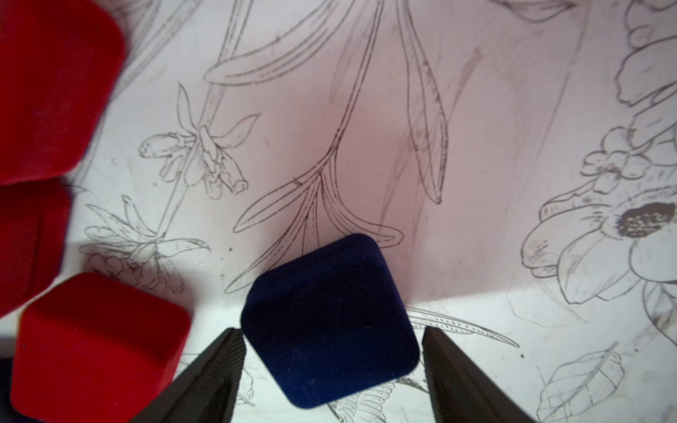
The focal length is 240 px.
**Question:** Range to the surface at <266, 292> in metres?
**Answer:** 0.088

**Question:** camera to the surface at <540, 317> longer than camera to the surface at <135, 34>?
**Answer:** Yes

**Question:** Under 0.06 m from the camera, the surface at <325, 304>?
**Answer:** No

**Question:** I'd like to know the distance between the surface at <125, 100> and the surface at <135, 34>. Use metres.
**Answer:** 0.021

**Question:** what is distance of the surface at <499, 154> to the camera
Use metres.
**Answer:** 0.093

